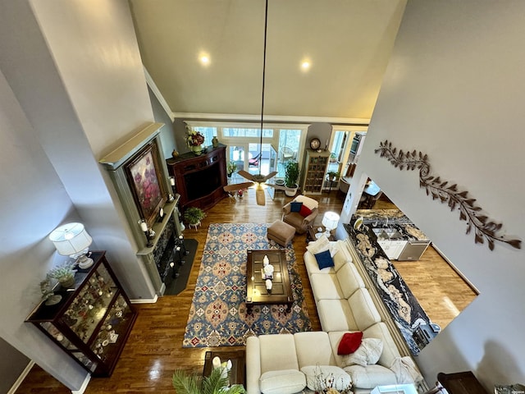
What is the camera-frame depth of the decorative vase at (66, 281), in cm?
253.9
